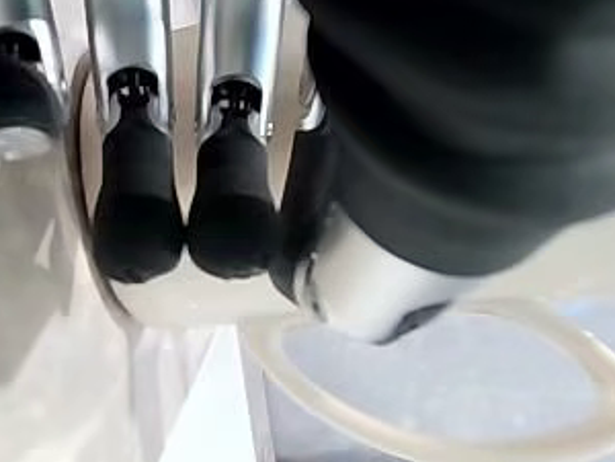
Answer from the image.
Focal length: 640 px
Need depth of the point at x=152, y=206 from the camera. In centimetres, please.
around 11.9 centimetres
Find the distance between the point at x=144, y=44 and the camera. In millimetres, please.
around 124 millimetres
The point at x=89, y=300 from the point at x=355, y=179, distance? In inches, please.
around 3.1 inches
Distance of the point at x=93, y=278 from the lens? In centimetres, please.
around 14.2 centimetres
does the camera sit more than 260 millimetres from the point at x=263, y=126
nope
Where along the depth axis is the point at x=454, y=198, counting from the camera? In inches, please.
around 2.9 inches
